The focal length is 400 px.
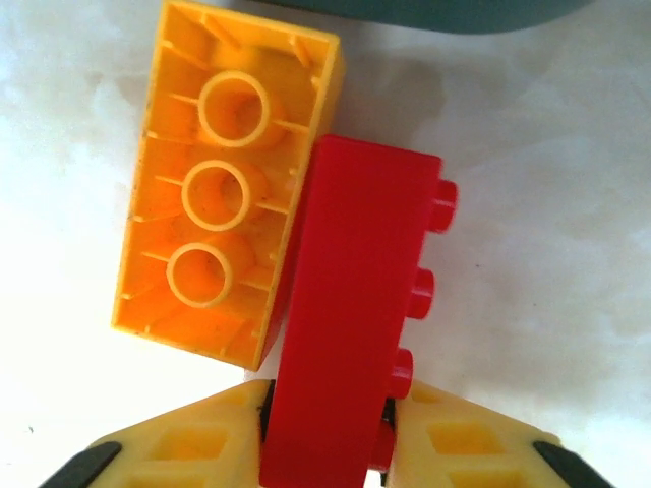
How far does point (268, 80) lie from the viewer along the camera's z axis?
85 millimetres

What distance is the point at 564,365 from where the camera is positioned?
0.308 feet

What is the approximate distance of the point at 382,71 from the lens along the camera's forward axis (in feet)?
0.285

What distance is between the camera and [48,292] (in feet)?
0.348

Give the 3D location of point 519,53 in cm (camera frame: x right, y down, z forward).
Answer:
(4.1, -4.1, 8.3)

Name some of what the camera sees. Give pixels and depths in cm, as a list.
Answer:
- red lego [356, 305]: 6.1 cm
- orange-yellow lego [219, 183]: 8.6 cm

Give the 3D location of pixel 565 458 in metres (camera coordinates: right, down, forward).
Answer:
(0.035, 0.031, 0.059)

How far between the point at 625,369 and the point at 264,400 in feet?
0.273

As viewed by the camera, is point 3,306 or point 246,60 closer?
point 246,60

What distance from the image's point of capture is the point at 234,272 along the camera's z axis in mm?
77

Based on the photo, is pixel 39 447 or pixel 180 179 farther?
pixel 39 447

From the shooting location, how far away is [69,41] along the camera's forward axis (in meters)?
0.093

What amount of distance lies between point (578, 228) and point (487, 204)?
0.021 m

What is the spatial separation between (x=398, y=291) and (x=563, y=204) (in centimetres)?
5.3

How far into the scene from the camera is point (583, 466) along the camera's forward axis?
5.7 cm

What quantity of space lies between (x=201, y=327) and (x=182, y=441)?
0.072ft

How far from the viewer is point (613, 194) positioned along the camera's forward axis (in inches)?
3.39

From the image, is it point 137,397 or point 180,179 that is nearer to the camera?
point 180,179
